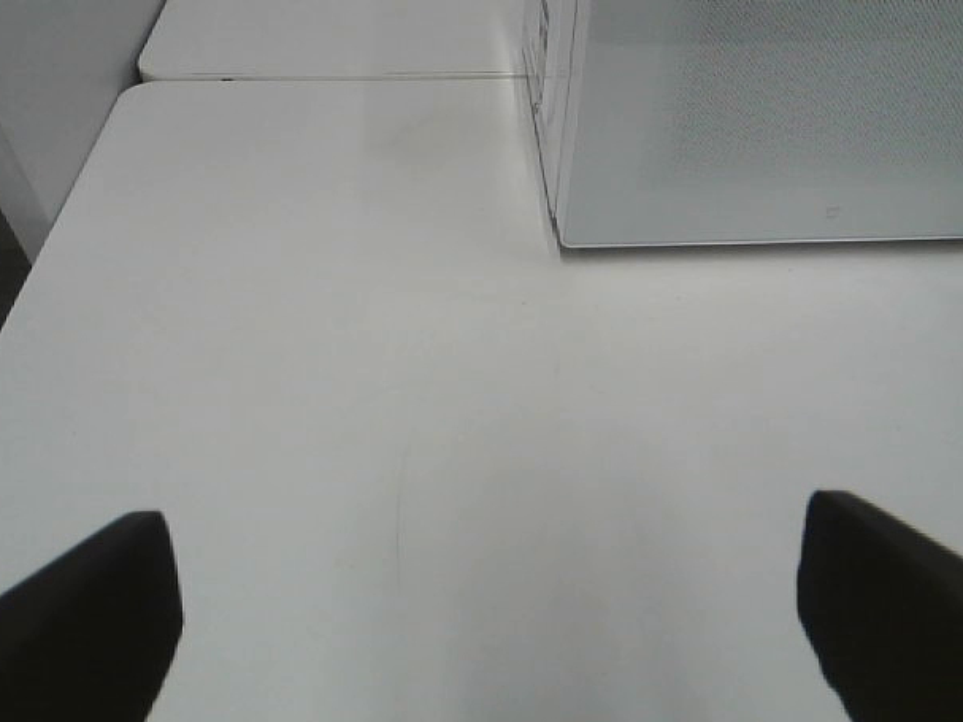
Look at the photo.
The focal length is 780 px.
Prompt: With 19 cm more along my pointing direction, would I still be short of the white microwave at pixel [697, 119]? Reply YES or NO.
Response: YES.

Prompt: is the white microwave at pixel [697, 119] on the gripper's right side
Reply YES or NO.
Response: YES.

